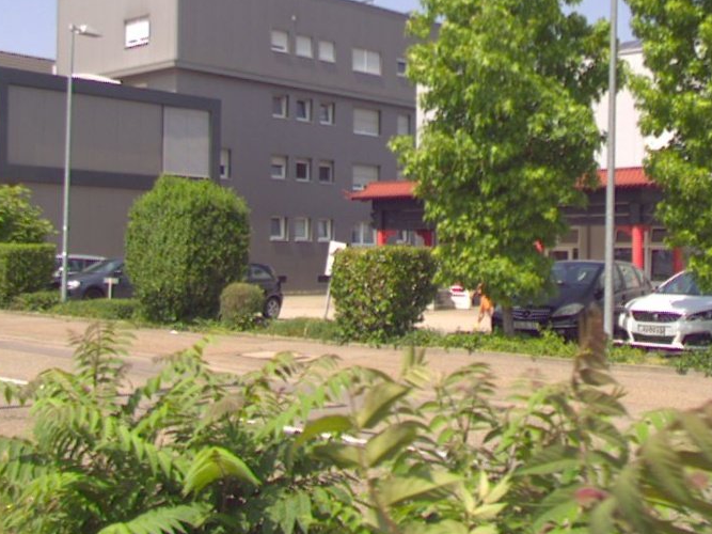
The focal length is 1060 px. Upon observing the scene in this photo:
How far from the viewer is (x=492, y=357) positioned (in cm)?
1635

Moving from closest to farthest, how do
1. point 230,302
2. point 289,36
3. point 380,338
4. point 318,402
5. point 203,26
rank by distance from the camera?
point 318,402 → point 380,338 → point 230,302 → point 203,26 → point 289,36

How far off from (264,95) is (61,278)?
24013mm

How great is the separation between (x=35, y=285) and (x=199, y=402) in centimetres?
1637

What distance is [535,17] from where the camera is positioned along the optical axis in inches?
631

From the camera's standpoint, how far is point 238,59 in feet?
155

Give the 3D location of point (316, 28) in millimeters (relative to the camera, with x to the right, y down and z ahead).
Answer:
(-1856, -11147, 50926)

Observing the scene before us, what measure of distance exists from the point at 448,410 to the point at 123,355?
764 centimetres

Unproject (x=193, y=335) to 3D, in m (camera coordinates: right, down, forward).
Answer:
(-3.21, 1.32, 21.43)

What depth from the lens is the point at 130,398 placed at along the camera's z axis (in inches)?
481

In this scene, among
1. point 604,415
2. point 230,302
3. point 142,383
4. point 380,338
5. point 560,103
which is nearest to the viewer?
point 604,415

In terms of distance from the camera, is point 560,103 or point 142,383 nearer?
point 142,383

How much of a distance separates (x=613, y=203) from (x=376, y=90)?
39.2 metres

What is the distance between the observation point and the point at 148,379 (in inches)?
565

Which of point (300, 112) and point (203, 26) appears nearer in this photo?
point (203, 26)

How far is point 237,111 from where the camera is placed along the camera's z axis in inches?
1863

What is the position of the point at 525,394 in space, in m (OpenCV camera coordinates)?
(2.13, 1.54, 13.28)

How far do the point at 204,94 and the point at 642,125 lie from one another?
3406 centimetres

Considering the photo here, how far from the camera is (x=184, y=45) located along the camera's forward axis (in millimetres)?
45400

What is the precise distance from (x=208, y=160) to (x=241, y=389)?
3027cm

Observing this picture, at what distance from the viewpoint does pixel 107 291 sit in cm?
2532

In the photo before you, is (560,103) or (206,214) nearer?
(560,103)

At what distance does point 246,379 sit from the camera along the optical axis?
592 inches
